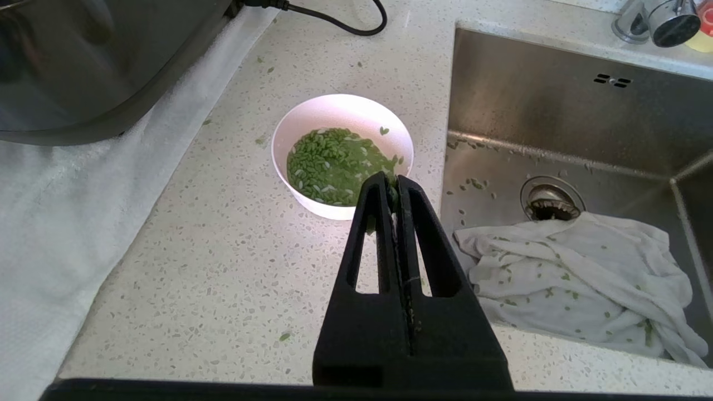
> Range to the bowl near (x=342, y=156)?
357 mm
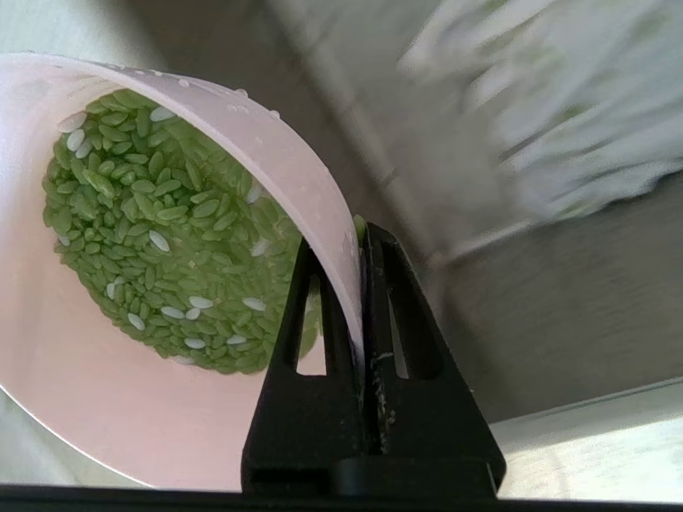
> Range to the surface at (x=520, y=191)?
384 mm
